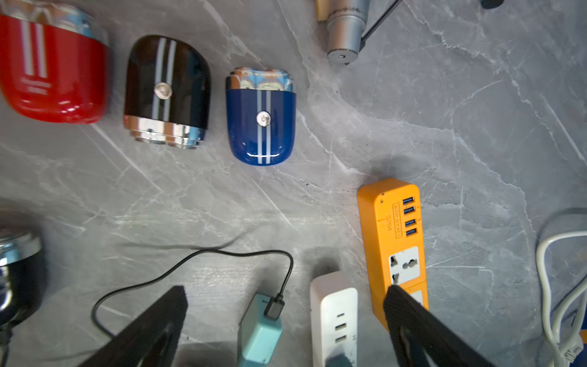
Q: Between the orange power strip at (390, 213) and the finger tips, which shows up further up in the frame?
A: the orange power strip at (390, 213)
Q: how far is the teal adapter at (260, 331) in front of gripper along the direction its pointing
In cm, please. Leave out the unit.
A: 4.2
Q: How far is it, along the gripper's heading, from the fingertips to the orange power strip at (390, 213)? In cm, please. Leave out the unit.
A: 9.9
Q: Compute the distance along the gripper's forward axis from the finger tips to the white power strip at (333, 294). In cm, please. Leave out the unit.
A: 6.7
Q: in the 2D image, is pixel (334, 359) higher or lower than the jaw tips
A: lower
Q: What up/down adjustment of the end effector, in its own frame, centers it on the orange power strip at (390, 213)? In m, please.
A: down 0.026
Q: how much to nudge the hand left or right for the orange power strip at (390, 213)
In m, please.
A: right 0.098
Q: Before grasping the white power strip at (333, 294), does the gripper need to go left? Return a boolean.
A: false
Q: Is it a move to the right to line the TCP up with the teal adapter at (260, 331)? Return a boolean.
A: false
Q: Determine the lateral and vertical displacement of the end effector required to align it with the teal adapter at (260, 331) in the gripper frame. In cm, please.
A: left 2.3; down 10.3
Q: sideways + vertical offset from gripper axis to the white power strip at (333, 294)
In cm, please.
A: right 4.4; down 9.3
